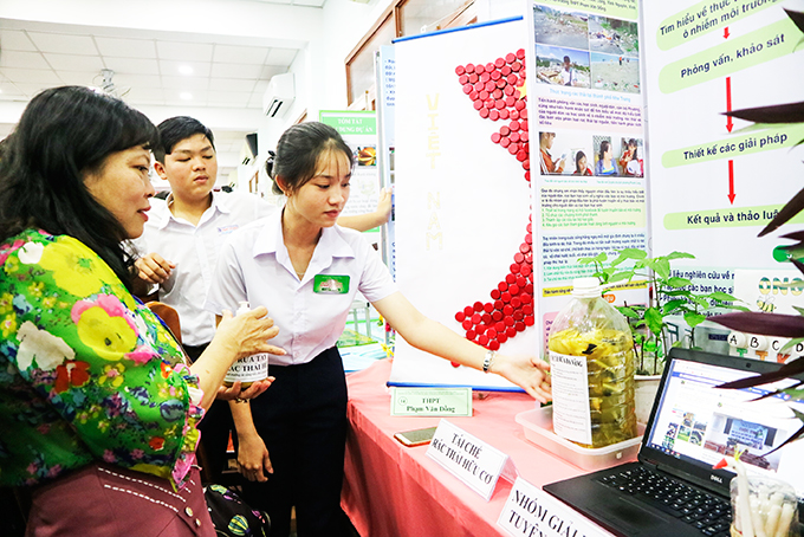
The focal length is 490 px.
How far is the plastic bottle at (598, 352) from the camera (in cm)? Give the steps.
Edge pixels: (588, 277), (595, 448)
True span: about 32.9 cm
Span in pixels = sqrt((595 - 588)^2 + (448 - 277)^2) = 171 px
Distance = focal length * true span / span in pixels = 490 * 32.9 / 171 = 94.3 cm
